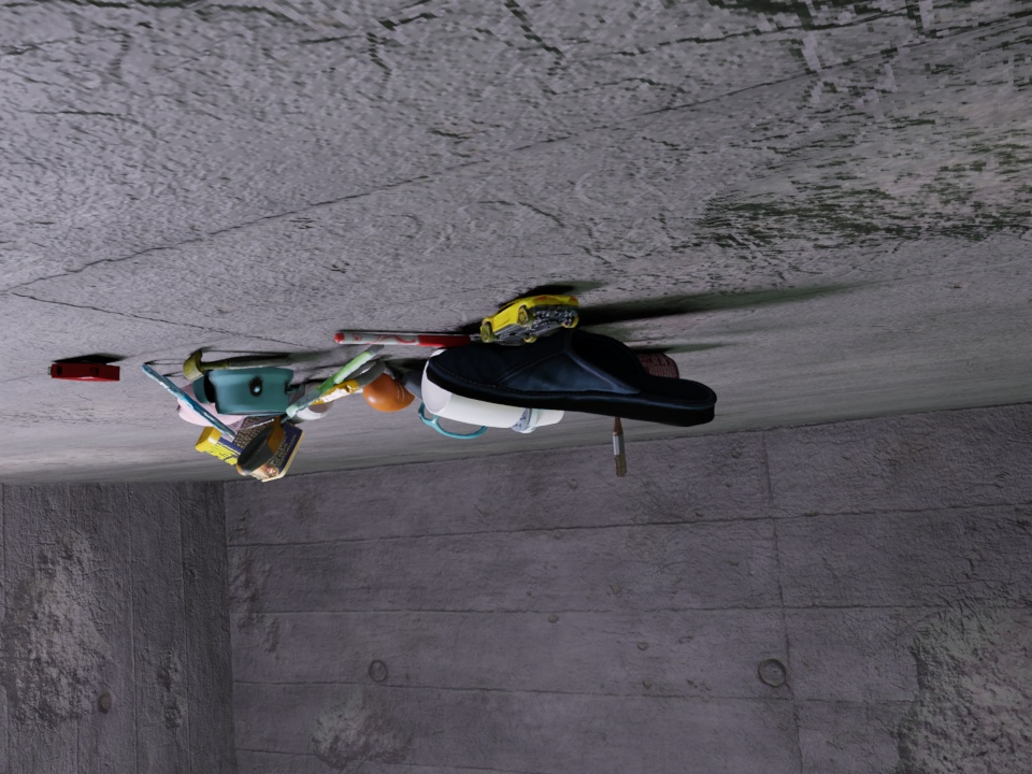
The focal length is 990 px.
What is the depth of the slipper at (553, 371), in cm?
90.8
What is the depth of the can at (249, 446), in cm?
127.4
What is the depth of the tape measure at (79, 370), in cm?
95.7
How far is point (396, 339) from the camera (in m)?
0.916
